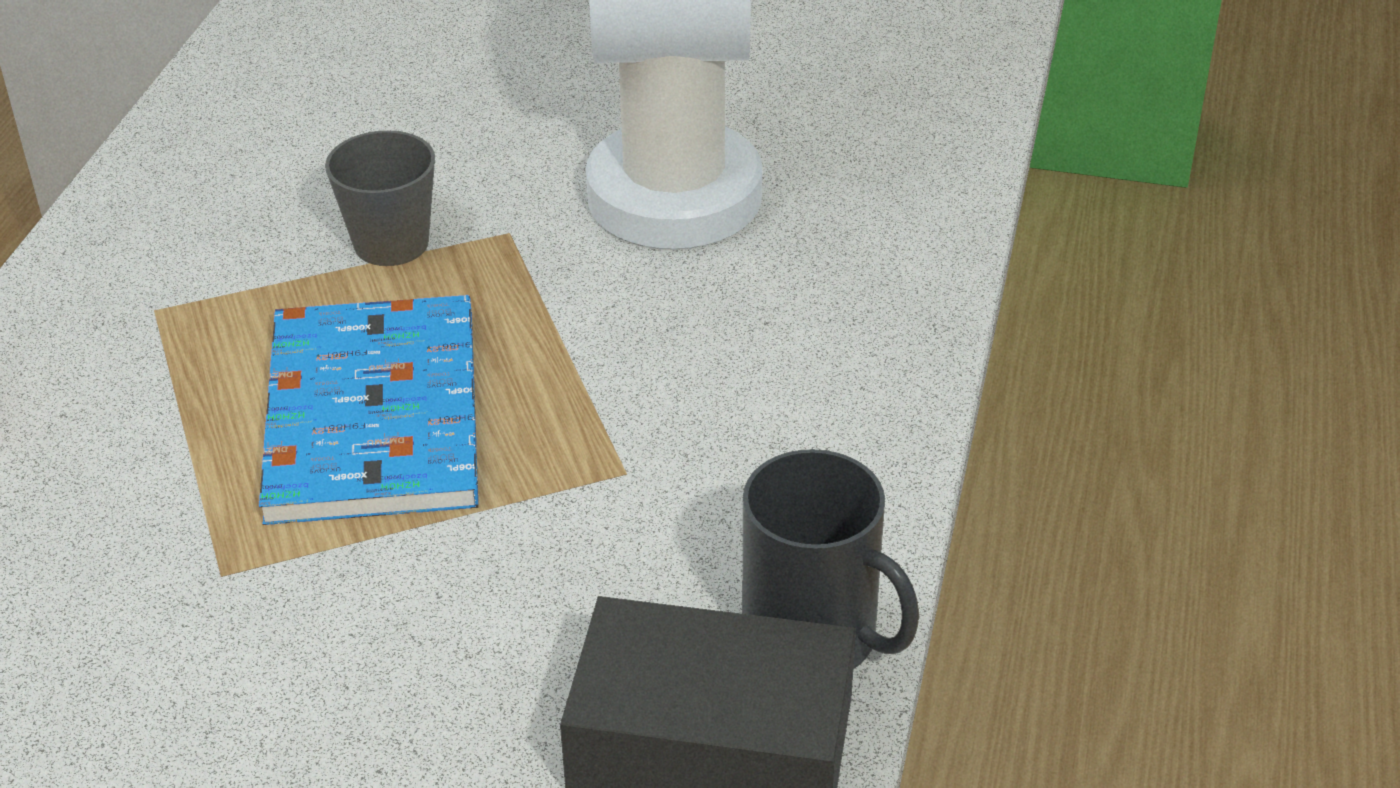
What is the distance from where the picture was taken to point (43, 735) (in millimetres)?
1181

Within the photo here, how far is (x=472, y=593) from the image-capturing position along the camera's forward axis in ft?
4.14

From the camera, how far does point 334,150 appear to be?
1498 mm

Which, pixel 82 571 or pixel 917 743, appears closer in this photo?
pixel 82 571

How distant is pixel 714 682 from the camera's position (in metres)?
1.13

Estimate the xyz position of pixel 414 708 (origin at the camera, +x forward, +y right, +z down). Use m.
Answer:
(1.194, -0.168, 0.185)

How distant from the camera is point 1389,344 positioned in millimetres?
2900

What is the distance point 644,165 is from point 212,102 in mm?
410

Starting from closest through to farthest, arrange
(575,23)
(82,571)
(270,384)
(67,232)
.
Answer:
(82,571) → (270,384) → (67,232) → (575,23)

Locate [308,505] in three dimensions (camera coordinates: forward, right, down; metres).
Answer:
(1.305, -0.252, 0.072)

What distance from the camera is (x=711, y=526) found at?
51.42 inches

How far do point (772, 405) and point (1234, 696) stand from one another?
4.022 feet

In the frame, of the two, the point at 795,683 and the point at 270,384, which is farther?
the point at 270,384

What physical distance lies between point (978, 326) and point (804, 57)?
382 millimetres

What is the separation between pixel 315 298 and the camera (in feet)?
4.88

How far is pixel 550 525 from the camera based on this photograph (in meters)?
1.31

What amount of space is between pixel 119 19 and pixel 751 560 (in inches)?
67.79
